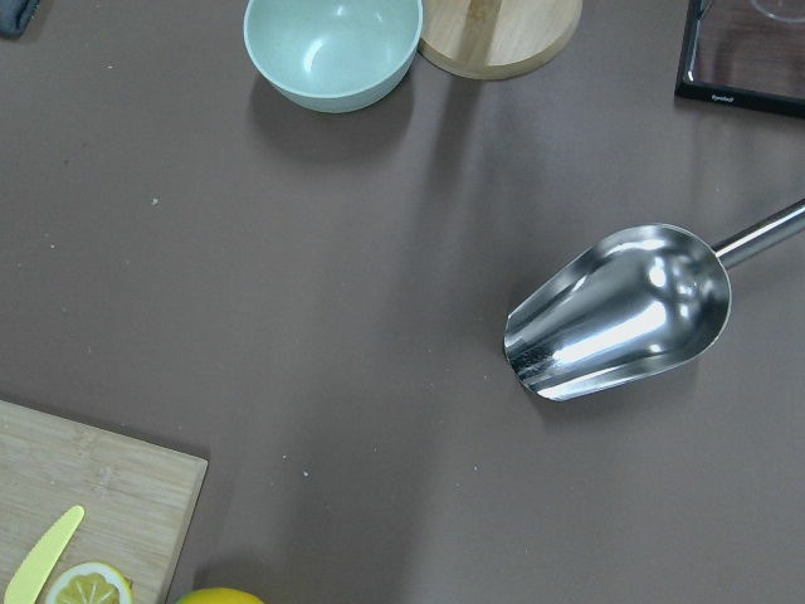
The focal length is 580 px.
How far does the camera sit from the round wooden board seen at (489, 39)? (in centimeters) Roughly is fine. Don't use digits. forty-seven centimetres
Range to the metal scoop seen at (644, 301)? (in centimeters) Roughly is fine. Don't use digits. thirty-nine centimetres
